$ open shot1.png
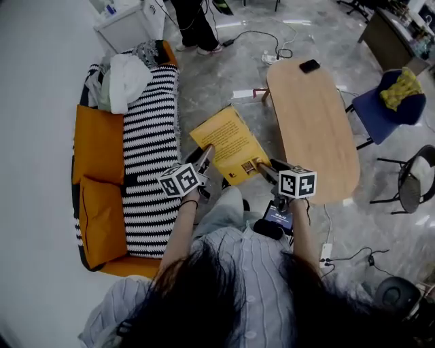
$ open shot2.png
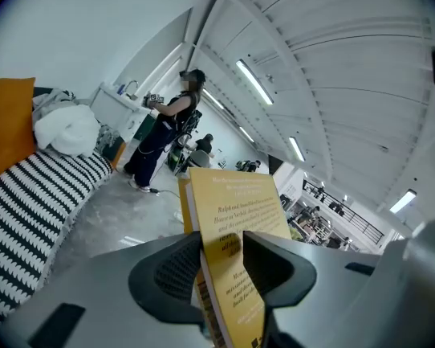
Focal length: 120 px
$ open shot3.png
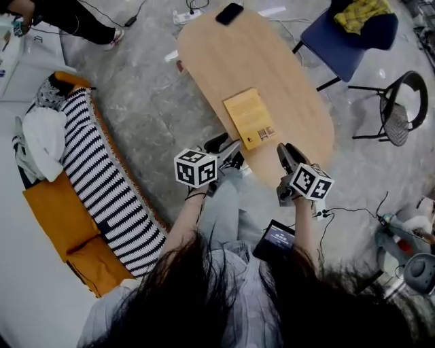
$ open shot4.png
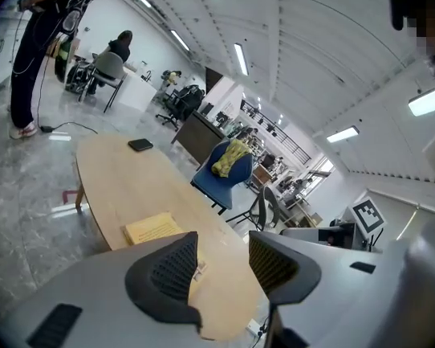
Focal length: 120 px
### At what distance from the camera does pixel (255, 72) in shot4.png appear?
2779mm

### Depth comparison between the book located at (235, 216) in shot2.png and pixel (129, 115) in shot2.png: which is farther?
pixel (129, 115) in shot2.png

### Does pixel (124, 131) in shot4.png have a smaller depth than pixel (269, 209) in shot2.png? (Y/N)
N

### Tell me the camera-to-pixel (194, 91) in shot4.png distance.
3121mm

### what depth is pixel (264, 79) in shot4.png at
2840mm

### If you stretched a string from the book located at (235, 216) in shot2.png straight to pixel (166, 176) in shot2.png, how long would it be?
2180mm

